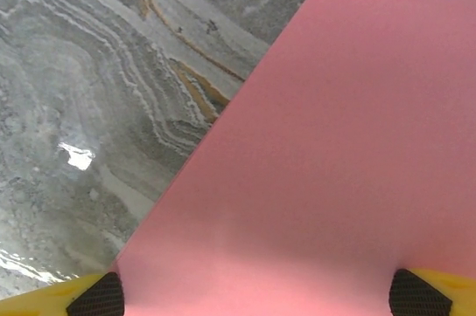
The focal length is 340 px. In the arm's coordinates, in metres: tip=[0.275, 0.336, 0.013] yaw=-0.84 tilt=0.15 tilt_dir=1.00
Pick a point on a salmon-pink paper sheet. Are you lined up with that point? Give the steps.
Salmon-pink paper sheet: at (371, 151)
Spot straight below the gripper: (258, 285)
Gap right in the image ~ 0.027 m
Gap up in the image ~ 0.038 m
Image right, in the arm's axes = (cos(yaw), sin(yaw)) = (cos(-0.84), sin(-0.84)) = (0.667, -0.745)
Image up, in the arm's axes = (-sin(yaw), cos(yaw)) = (0.745, 0.667)
Move = gap right * image right + gap up * image up = 0.027 * (0.667, -0.745) + 0.038 * (0.745, 0.667) = (0.046, 0.005) m
Goal = tip + move = (0.275, 0.336) + (0.046, 0.005) = (0.321, 0.341) m
Length of the move = sqrt(0.046**2 + 0.005**2) = 0.046 m
Lined up (within 0.02 m)? 0.046 >= 0.02, so no
